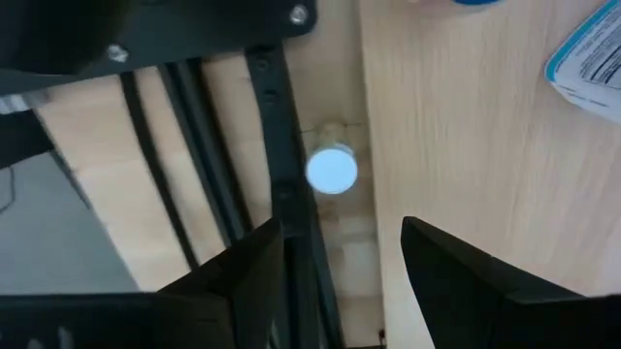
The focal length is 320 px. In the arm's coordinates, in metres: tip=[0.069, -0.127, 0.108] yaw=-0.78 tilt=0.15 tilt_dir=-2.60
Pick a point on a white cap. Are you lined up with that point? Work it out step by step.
White cap: at (331, 164)
Spot straight below the gripper: (338, 161)
Error right in the image ~ -0.003 m
Error up in the image ~ -0.001 m
Image right, in the arm's axes = (cos(yaw), sin(yaw)) = (cos(-0.78), sin(-0.78)) = (0.711, -0.703)
Image up, in the arm's axes = (-sin(yaw), cos(yaw)) = (0.703, 0.711)
Move = error right * image right + error up * image up = -0.003 * (0.711, -0.703) + (-0.001) * (0.703, 0.711) = (-0.003, 0.001) m
Target = tip + move = (0.069, -0.127) + (-0.003, 0.001) = (0.066, -0.126) m
Distance to move = sqrt((-0.003)**2 + 0.001**2) = 0.003 m
Lined up (within 0.02 m)? 0.003 < 0.02, so yes
